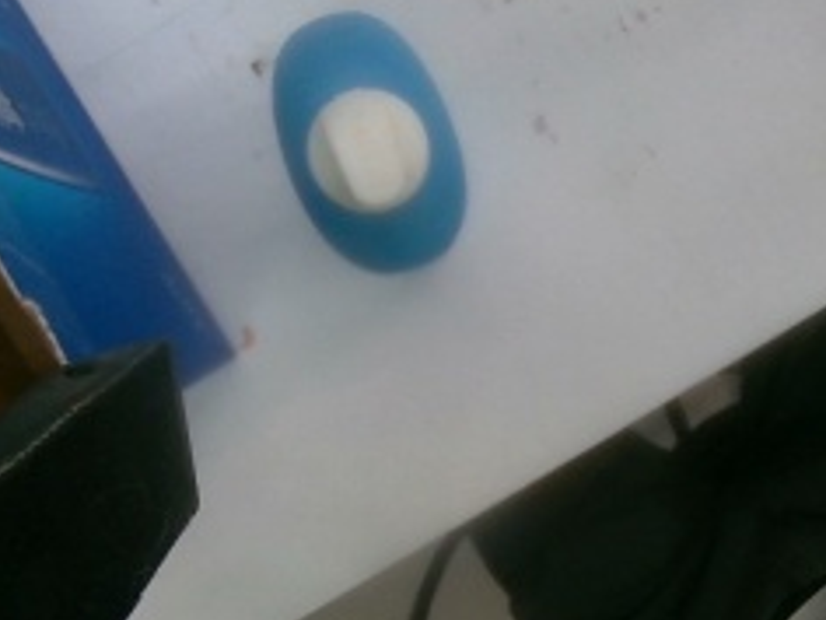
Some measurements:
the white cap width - 0.03 meters.
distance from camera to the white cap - 0.20 meters.
